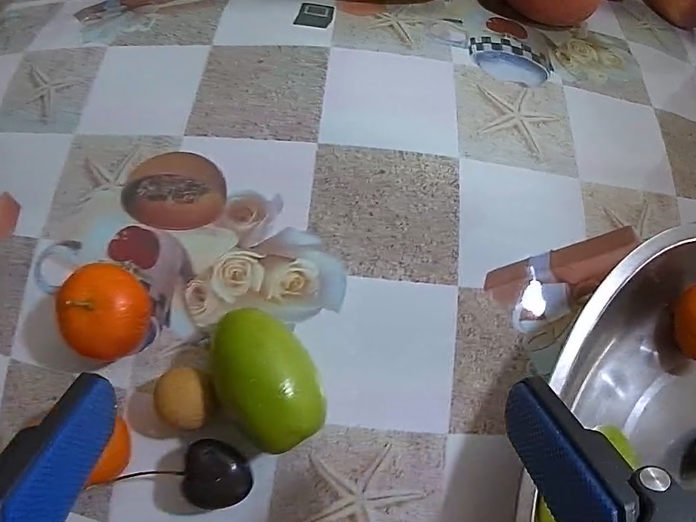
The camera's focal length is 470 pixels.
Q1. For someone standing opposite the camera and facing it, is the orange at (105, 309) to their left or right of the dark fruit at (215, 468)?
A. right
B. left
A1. A

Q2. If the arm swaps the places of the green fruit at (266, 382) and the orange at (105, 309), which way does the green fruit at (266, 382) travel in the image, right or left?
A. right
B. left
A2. B

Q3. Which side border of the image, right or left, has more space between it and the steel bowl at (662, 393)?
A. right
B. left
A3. B

